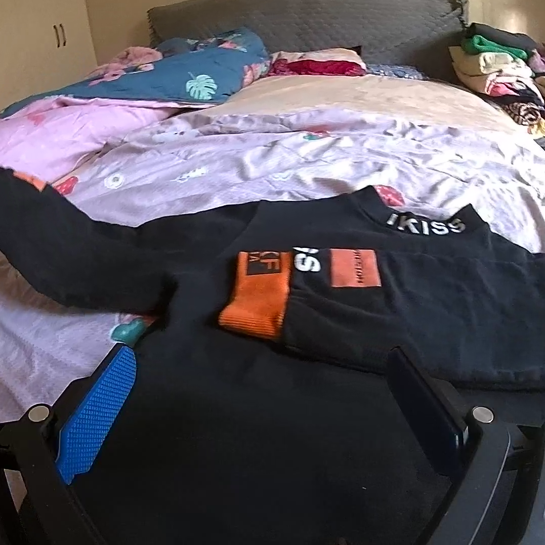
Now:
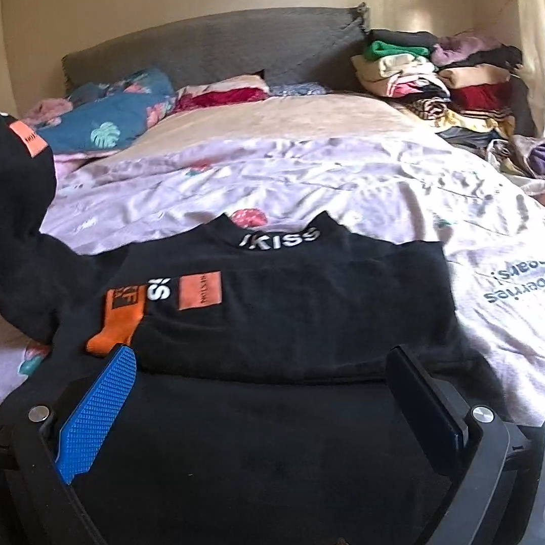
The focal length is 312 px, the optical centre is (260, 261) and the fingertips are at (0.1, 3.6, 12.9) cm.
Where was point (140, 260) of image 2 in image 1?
[274, 222]
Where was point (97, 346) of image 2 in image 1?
[235, 320]
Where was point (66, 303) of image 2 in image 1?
[177, 262]
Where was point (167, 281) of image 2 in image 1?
[315, 252]
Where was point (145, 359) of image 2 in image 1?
[298, 341]
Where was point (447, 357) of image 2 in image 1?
out of view
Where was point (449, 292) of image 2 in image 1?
out of view
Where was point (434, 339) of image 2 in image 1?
out of view
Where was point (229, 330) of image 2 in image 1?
[394, 319]
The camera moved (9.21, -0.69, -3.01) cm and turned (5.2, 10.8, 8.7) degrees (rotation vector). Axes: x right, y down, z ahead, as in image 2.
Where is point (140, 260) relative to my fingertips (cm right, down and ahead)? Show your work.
Match in image 1: (274, 222)
Lens distortion: too large to triangulate
Estimated depth ≈ 34.9 cm
Right of the camera ≈ -14.1 cm
Down from the camera ≈ -0.2 cm
Offset = (right, down, depth) − fingertips = (-14.1, -0.2, 34.9) − (0.1, 3.6, 12.9) = (-14.2, -3.8, 22.0) cm
Would closing now pinch that exact spot? no
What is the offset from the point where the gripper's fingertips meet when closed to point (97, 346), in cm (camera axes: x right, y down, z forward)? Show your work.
Match in image 1: (235, 320)
Lens distortion: too large to triangulate
Estimated depth ≈ 24.1 cm
Right of the camera ≈ -14.4 cm
Down from the camera ≈ 7.5 cm
Offset = (right, down, depth) − fingertips = (-14.4, 7.5, 24.1) − (0.1, 3.6, 12.9) = (-14.5, 3.9, 11.2) cm
Would closing now pinch that exact spot? no
